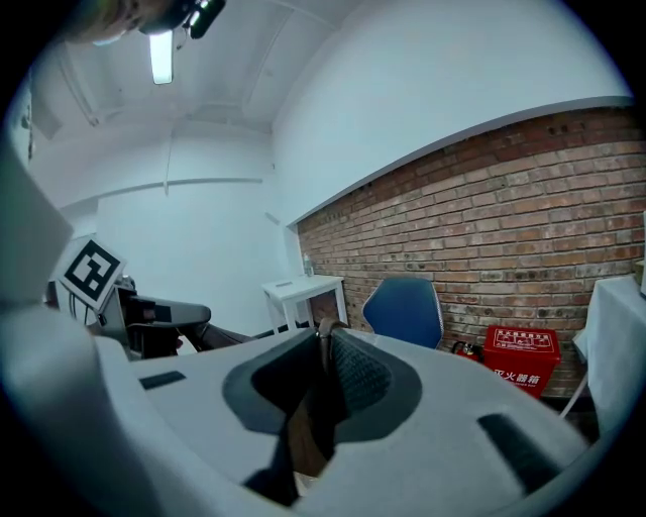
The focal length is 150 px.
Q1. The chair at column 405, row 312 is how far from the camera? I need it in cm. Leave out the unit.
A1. 67.3

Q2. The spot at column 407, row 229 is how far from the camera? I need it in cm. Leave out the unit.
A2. 81.8

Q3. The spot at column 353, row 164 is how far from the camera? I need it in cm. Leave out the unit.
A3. 88.2

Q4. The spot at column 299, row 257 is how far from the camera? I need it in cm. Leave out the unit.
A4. 200.0

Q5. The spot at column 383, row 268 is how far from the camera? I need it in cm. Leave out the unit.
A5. 99.5

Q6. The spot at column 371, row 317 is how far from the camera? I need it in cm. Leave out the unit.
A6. 82.9

